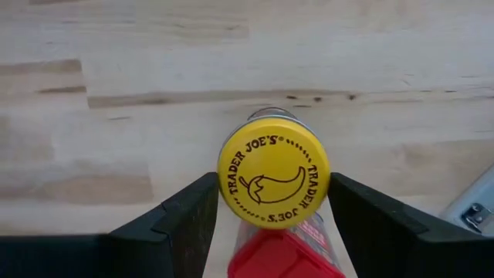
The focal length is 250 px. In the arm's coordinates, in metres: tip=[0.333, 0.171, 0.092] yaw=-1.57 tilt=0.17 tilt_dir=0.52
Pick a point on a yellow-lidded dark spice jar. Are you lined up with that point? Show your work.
Yellow-lidded dark spice jar: at (273, 180)
Where the gripper would land: (276, 182)
Offset right in the image ≈ -0.001 m
Offset up in the image ≈ 0.004 m
Image right, in the arm's axes = (cos(yaw), sin(yaw)) = (cos(-1.57), sin(-1.57)) = (0.001, -1.000)
Image up, in the arm's axes = (-sin(yaw), cos(yaw)) = (1.000, 0.001)
Move = offset right × image right + offset up × image up = -0.001 × (0.001, -1.000) + 0.004 × (1.000, 0.001) = (0.004, 0.001) m
Target = tip + move = (0.333, 0.171) + (0.004, 0.001) = (0.337, 0.172) m
Length of the move = √(0.004² + 0.001²) = 0.004 m
Lined up (within 0.02 m)? 0.004 < 0.02, so yes
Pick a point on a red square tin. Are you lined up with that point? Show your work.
Red square tin: at (285, 259)
Where the gripper would land: (276, 182)
Offset right in the image ≈ 0.007 m
Offset up in the image ≈ -0.054 m
Image right, in the arm's axes = (cos(yaw), sin(yaw)) = (cos(-1.57), sin(-1.57)) = (0.001, -1.000)
Image up, in the arm's axes = (-sin(yaw), cos(yaw)) = (1.000, 0.001)
Move = offset right × image right + offset up × image up = 0.007 × (0.001, -1.000) + (-0.054) × (1.000, 0.001) = (-0.054, -0.007) m
Target = tip + move = (0.333, 0.171) + (-0.054, -0.007) = (0.279, 0.164) m
Length of the move = √((-0.054)² + (-0.007)²) = 0.054 m
Lined up (within 0.02 m)? 0.054 ≥ 0.02, so no
